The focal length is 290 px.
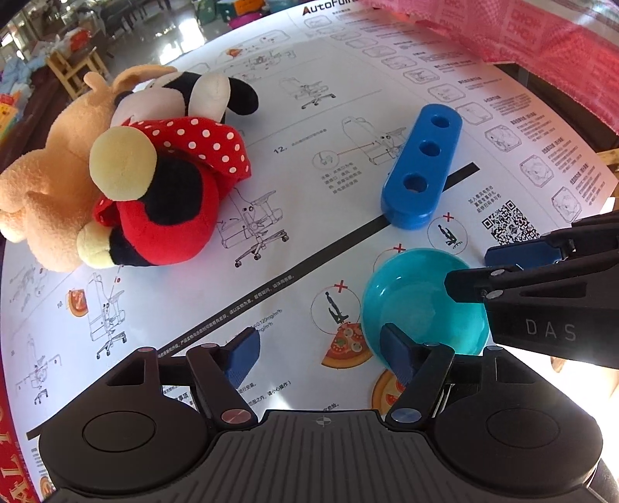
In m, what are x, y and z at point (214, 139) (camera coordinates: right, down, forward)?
(-0.062, -0.072, 0.149)

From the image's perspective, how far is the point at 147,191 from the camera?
129mm

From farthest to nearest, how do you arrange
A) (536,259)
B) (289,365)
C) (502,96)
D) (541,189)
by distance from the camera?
(502,96) > (541,189) > (289,365) > (536,259)

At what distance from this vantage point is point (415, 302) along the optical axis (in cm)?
15.9

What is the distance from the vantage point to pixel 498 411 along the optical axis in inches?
2.17

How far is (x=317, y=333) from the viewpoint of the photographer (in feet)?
0.561

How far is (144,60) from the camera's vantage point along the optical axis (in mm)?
1600

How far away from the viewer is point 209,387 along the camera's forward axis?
0.072m

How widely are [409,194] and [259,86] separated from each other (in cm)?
22.4

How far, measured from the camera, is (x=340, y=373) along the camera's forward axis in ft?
0.527

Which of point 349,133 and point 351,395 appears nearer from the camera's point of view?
point 351,395

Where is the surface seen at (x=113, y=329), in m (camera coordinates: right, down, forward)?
(-0.165, 0.052, 0.183)

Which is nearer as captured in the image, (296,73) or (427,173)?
(427,173)

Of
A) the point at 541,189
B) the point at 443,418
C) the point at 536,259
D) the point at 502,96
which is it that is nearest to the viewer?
the point at 443,418

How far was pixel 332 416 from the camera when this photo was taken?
2.43 inches

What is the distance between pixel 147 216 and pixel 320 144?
0.150 metres

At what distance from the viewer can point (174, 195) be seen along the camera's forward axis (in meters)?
0.143

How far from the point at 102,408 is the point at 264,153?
22.4 centimetres

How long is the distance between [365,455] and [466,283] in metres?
0.096

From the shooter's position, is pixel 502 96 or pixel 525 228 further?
pixel 502 96

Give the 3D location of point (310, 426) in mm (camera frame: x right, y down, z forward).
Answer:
(-2, 37, 58)

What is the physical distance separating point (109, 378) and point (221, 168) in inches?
5.36

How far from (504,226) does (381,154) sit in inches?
4.48
